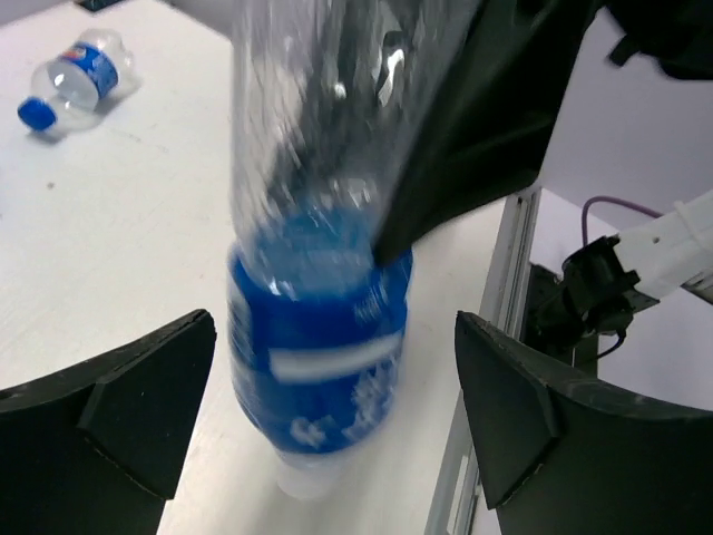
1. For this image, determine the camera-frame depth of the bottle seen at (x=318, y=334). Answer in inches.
4.8 inches
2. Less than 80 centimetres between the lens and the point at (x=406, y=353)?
yes
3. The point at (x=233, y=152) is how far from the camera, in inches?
21.6 inches
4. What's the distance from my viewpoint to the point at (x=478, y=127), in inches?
5.1 inches
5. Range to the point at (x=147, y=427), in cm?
10.2 centimetres
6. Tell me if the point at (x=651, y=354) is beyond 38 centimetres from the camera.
yes
